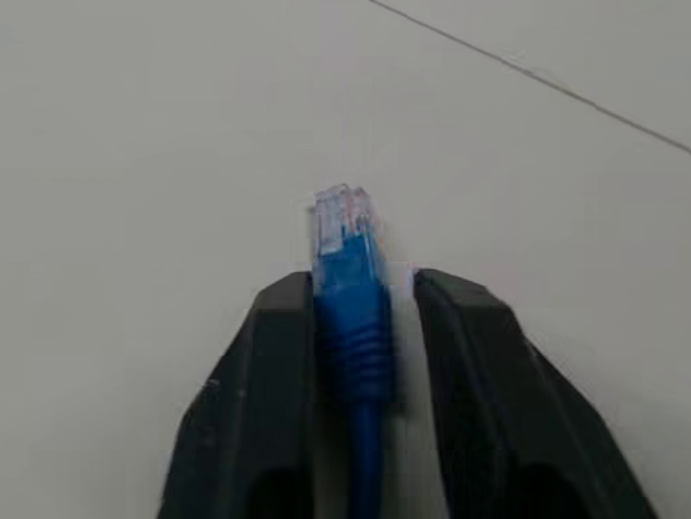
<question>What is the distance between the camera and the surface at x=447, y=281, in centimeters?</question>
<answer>Close to 9.0 centimeters.</answer>
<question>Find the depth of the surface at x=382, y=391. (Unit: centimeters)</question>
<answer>Approximately 8.7 centimeters.</answer>
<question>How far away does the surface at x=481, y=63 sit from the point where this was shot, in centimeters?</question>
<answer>The depth is 14.7 centimeters.</answer>
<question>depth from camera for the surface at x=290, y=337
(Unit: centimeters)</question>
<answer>I'd say 7.4 centimeters.</answer>
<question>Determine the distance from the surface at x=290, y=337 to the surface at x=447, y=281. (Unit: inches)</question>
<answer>My estimate is 1.1 inches.</answer>
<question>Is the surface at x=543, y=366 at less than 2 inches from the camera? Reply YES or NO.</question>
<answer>NO.</answer>
